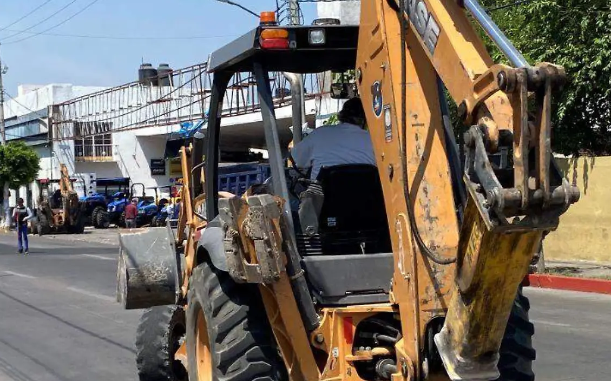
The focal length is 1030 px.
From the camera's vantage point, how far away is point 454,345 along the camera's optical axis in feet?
15.9

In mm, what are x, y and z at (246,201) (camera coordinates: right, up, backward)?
(-348, -62, -6082)

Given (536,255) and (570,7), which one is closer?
(536,255)

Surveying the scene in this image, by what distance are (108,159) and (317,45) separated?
52814 millimetres

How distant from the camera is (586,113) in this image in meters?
24.0

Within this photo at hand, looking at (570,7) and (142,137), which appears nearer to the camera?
(570,7)

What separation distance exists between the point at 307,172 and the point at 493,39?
235cm

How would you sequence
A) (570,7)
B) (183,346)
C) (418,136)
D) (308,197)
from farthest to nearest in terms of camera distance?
(570,7)
(183,346)
(308,197)
(418,136)

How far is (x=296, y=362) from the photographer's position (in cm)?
613

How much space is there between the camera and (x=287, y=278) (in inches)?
234

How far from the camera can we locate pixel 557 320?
1344 centimetres

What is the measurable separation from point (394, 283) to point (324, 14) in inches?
1287

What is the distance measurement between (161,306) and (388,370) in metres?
3.38

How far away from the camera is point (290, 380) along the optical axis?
6249mm

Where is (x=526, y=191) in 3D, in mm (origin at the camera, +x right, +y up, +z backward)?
(850, -5, -3932)

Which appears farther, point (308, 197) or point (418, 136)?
point (308, 197)

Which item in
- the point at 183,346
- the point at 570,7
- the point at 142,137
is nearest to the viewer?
the point at 183,346

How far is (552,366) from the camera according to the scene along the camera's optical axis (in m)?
9.75

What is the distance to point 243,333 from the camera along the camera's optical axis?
6.33 m

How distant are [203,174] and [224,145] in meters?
0.66

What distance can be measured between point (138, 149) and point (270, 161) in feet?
166

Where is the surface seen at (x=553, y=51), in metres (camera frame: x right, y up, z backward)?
(5.58, 3.12, -22.90)

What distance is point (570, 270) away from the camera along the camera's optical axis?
20.8m
